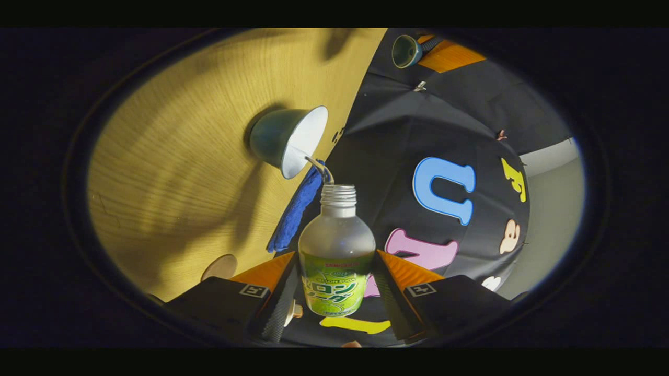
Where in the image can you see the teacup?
[287, 141]

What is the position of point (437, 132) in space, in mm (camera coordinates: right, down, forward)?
(472, -355, 537)

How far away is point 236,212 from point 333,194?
0.133 meters

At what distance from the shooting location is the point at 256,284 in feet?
0.252

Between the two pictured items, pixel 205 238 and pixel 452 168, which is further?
pixel 452 168

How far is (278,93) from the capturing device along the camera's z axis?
0.111 meters

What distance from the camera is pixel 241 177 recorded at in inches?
5.74

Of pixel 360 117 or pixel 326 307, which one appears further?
pixel 360 117

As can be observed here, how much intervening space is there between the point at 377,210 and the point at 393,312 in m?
0.488

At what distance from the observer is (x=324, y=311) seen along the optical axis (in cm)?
11.7

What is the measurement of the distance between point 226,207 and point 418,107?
2.646 ft

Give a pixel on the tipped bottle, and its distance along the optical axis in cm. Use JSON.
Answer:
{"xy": [336, 256], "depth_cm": 10.6}

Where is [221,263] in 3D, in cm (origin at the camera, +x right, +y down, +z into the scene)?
(-15.5, 9.8, 15.2)

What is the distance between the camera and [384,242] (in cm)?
50.5

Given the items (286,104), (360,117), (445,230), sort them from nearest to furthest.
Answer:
(286,104), (445,230), (360,117)

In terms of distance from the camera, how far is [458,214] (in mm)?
482

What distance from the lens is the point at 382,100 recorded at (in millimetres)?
561

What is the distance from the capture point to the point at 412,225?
0.508 metres
